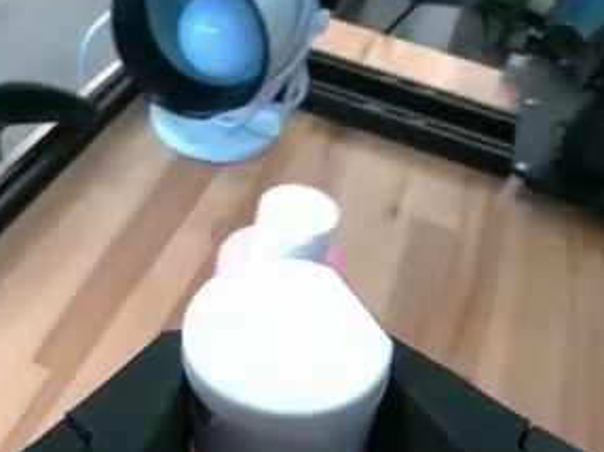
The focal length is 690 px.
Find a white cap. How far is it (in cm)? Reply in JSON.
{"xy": [298, 214], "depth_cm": 23.8}
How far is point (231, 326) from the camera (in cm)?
10.0
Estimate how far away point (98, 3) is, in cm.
251.9
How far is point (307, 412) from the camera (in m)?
0.087
